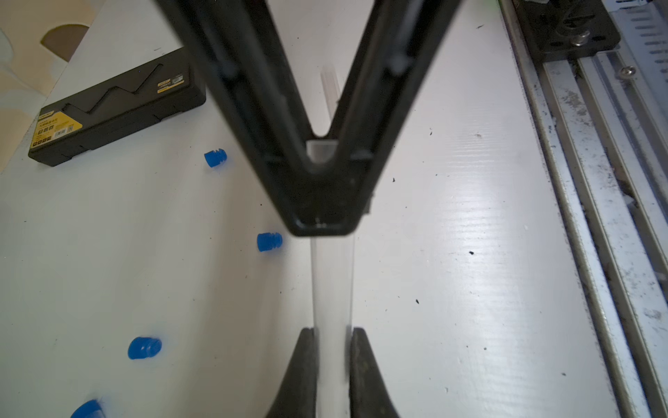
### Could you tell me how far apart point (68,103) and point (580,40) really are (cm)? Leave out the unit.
62.4

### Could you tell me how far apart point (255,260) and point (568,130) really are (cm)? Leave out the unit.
30.7

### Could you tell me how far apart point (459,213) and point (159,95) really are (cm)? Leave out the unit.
37.4

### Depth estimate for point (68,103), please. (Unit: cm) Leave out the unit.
33.1

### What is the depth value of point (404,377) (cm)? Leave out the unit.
16.9

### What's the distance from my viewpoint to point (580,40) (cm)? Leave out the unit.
22.3

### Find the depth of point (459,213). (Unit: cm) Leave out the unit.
20.2

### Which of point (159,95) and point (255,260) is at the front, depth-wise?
point (255,260)

